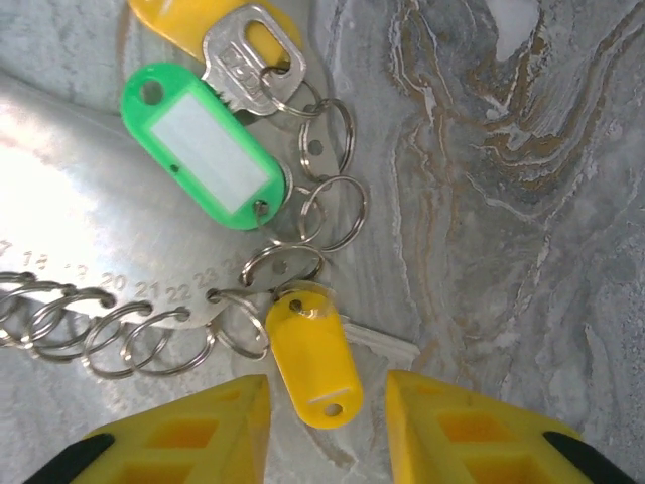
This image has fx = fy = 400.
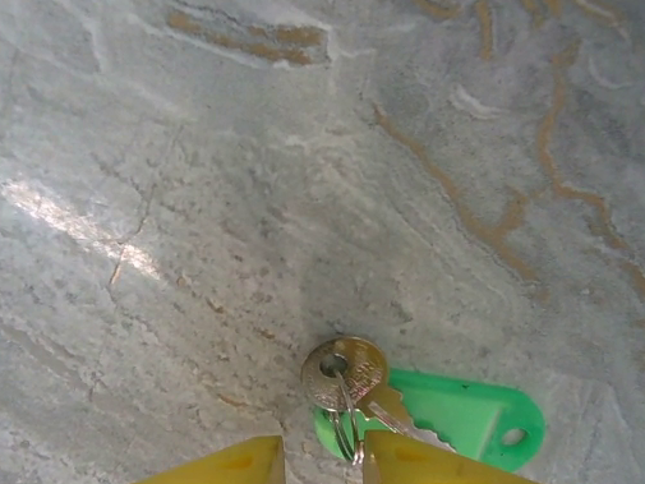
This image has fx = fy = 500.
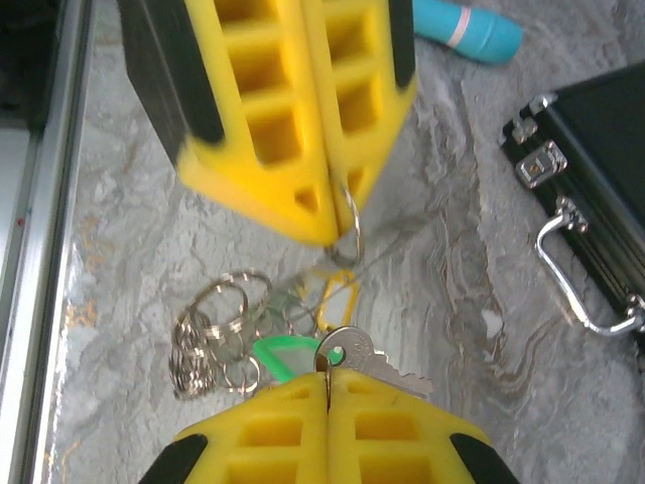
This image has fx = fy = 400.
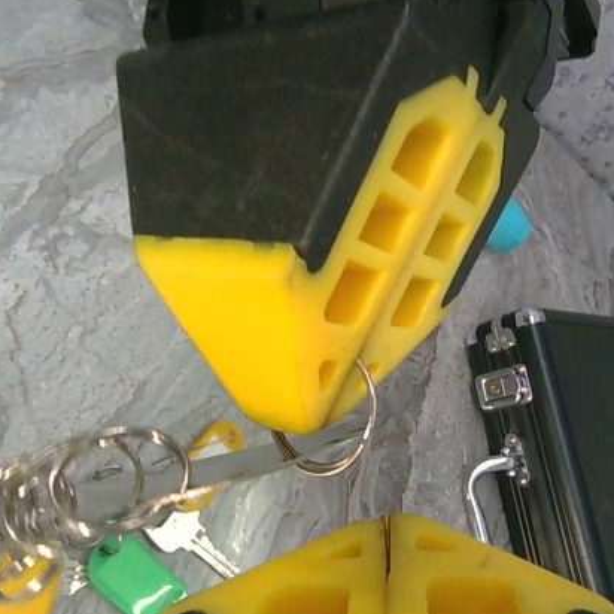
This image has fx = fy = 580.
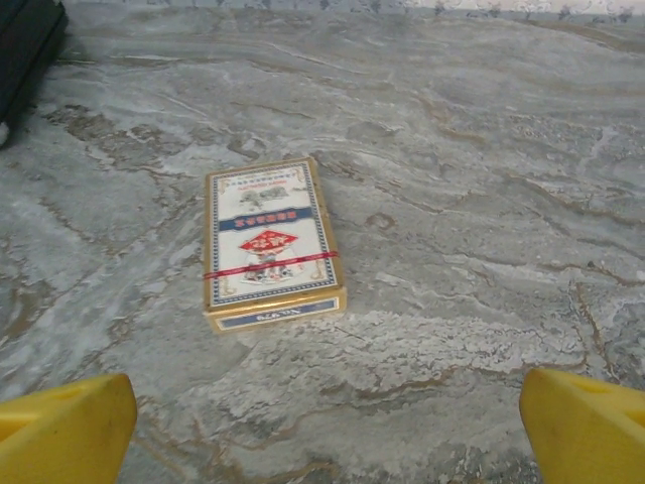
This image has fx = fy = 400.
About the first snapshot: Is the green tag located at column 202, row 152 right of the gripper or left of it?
left
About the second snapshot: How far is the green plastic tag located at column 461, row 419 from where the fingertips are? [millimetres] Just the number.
29
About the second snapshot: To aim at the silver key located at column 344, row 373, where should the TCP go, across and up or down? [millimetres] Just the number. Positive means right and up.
4, 13
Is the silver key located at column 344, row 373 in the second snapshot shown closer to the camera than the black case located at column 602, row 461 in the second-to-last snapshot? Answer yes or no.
yes
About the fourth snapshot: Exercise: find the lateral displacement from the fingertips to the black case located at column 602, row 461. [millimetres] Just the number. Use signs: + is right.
154
